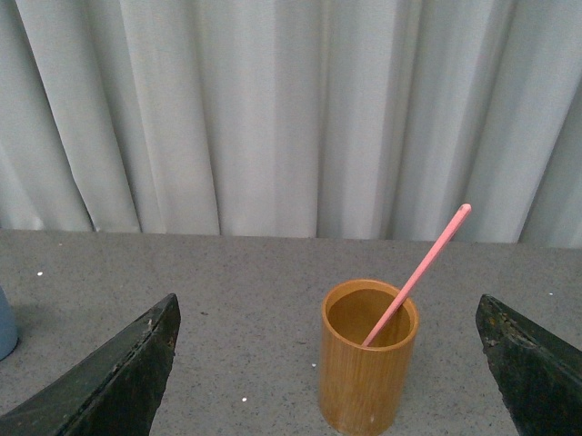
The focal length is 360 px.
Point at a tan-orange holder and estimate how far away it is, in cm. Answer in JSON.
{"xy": [368, 357], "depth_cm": 28.2}
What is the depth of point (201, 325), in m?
0.463
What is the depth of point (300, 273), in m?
0.552
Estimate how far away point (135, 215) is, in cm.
64.3
